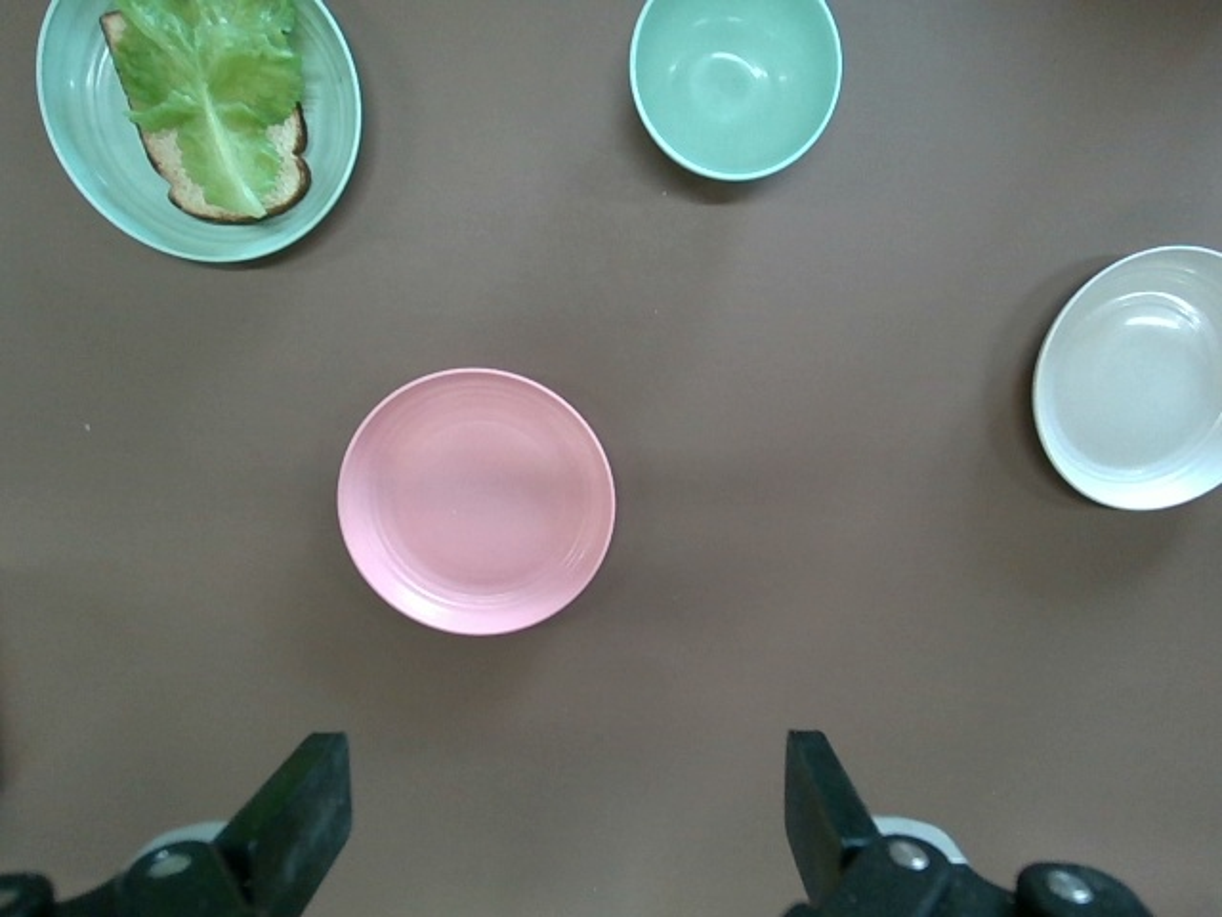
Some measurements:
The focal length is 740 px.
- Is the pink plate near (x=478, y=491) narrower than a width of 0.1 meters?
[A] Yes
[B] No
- [B] No
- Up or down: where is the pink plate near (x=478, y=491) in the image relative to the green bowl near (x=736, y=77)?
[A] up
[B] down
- [B] down
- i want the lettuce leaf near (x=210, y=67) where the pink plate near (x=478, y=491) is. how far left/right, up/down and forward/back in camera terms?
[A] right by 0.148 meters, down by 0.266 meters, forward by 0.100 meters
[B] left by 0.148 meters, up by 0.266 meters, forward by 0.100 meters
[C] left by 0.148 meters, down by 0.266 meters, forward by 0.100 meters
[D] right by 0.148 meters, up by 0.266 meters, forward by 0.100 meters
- [A] right by 0.148 meters, down by 0.266 meters, forward by 0.100 meters
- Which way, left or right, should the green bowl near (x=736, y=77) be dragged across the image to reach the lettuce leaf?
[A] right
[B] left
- [B] left
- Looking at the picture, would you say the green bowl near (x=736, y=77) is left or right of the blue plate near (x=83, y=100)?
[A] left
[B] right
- [B] right
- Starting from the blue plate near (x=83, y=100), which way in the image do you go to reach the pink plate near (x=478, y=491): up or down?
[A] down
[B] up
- [A] down
